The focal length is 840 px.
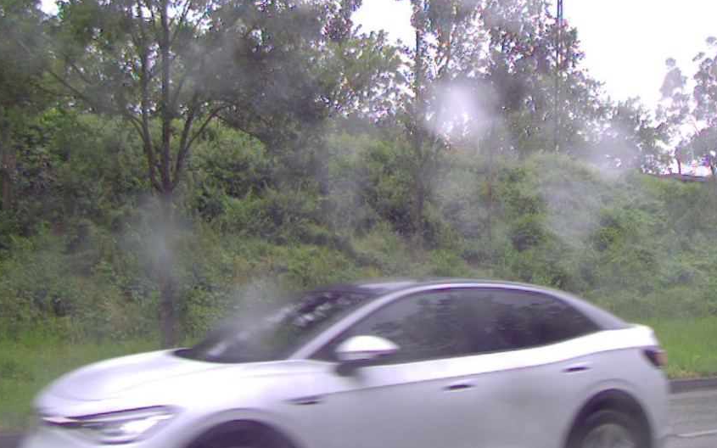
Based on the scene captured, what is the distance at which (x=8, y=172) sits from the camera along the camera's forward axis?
62.1ft

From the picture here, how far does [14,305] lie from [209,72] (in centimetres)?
550

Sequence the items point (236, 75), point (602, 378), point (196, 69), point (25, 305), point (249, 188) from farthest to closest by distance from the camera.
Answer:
point (249, 188)
point (25, 305)
point (196, 69)
point (236, 75)
point (602, 378)

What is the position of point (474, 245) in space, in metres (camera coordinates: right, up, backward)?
(3.49, -0.62, -25.22)

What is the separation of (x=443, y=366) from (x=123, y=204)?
16.0 metres

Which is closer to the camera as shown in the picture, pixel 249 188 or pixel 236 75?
pixel 236 75

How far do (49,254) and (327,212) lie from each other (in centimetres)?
767

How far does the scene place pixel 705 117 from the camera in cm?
2250

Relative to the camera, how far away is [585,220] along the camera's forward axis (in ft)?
95.6

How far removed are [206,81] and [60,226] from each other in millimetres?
8118

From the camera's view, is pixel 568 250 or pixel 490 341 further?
pixel 568 250

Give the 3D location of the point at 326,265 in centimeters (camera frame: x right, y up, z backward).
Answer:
(-81, -99, -2092)

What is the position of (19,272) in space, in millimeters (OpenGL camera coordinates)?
(-6755, -930, -16533)

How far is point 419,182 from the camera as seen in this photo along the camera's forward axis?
23589 mm

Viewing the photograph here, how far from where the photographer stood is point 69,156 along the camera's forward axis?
1106 cm

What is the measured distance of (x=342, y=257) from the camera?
21.6 meters

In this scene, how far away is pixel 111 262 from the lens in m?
18.5

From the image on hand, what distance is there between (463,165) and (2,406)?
22.7 meters

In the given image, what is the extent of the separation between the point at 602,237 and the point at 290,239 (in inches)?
505

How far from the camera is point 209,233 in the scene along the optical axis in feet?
67.4

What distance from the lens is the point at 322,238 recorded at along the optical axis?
2206cm

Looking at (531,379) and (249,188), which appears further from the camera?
(249,188)

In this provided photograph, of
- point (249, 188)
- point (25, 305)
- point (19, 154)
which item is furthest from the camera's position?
point (249, 188)
